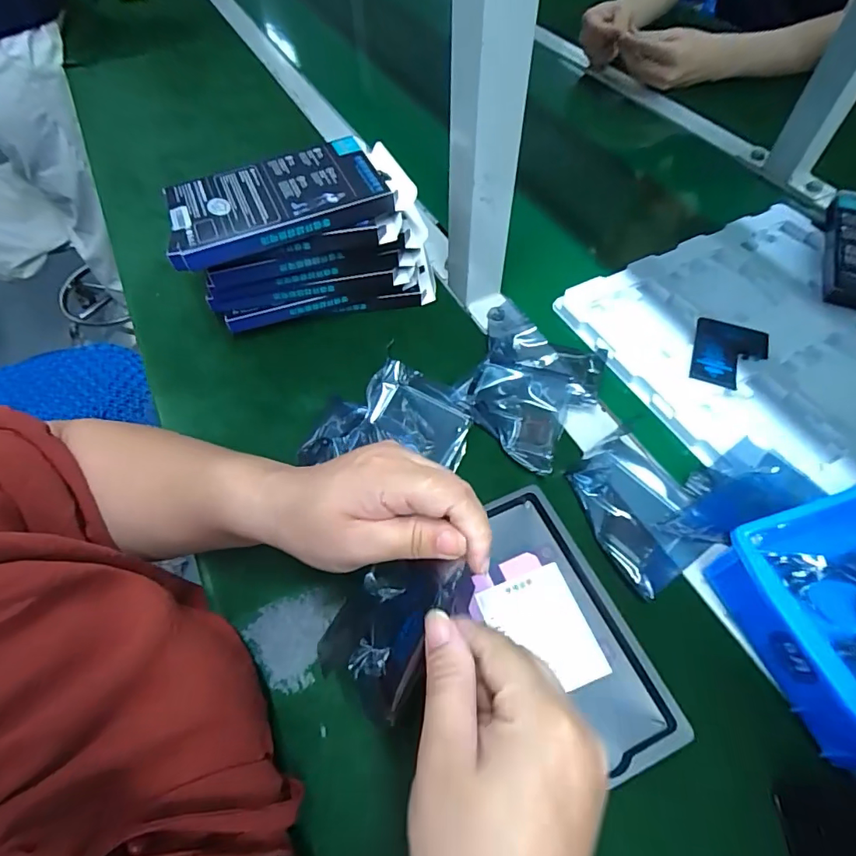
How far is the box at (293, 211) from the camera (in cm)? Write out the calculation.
Edge pixels: (167, 252), (392, 189)
Real size ≈ 18.8 cm
Size in the image = sqrt((392 - 167)^2 + (252 - 189)^2) = 234 px
Focal length ≈ 480 px
Depth = focal length * real size / size in the image = 480 * 18.8 / 234 = 38.6 cm
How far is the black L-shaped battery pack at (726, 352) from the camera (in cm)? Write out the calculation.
Edge pixels: (694, 338), (767, 357)
Real size ≈ 6.7 cm
Size in the image = sqrt((767 - 694)^2 + (357 - 338)^2) = 75 px
Depth = focal length * real size / size in the image = 480 * 6.7 / 75 = 42.9 cm
